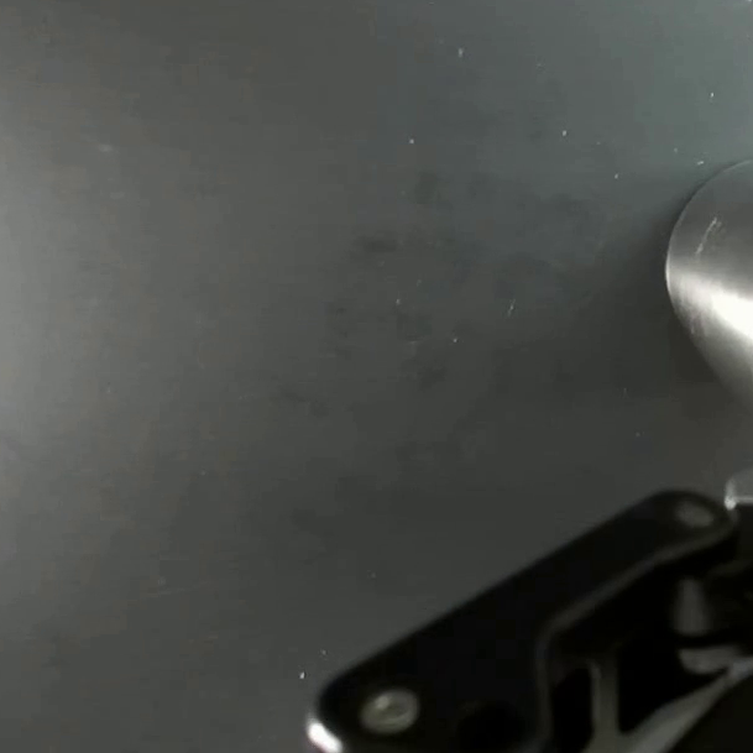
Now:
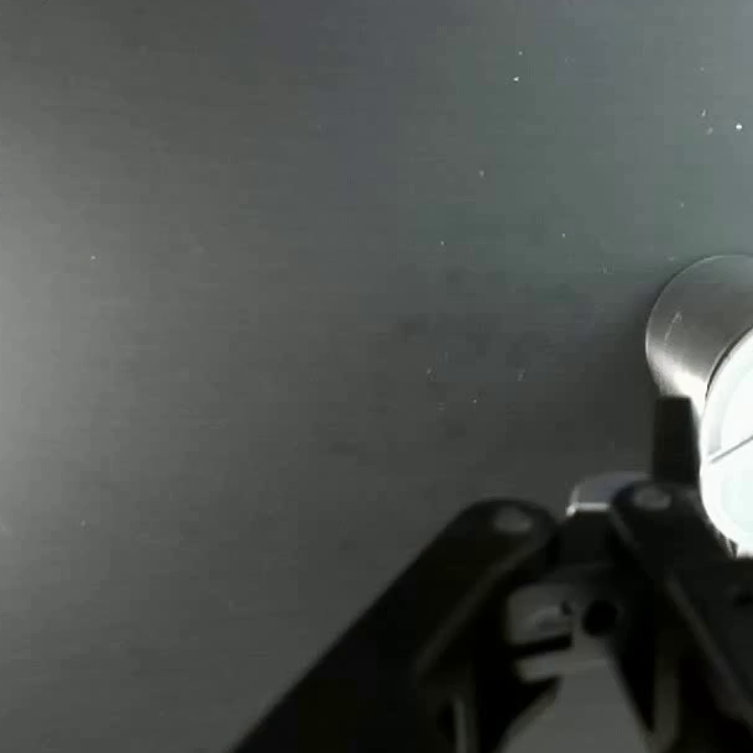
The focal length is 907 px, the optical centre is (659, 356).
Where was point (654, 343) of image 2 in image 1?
[680, 264]
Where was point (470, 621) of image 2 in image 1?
on the gripper
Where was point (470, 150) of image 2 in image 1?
[445, 21]
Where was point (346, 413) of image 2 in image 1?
[297, 353]
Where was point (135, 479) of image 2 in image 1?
[39, 433]
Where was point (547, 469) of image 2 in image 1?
[544, 422]
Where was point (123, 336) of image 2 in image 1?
[15, 256]
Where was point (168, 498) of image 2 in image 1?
[82, 457]
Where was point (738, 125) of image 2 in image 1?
out of view
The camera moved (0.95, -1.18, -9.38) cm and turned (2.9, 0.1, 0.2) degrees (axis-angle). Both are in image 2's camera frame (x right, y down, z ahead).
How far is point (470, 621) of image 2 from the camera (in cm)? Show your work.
In image 1: it moves with the camera, so can't triangulate
Estimated depth ~ 10.0 cm
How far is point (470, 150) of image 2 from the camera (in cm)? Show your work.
In image 1: (445, 21)
Lens distortion: small
With the camera's turn undone = (445, 21) rotated by (-2.9, -0.1, -0.2) degrees = (446, 73)
Disparity in y = 73 - 150 = -77 px
Pixels from centre = 73 - 356 = -283 px
Depth = (focal length * move down - pixels from centre * move ahead) / disparity = (907 * (-1.18) - (-283) * (-9.38)) / (-77) = (-1070.26 - 2654.54) / (-77) = -3724.8 / (-77) = 48.4 cm
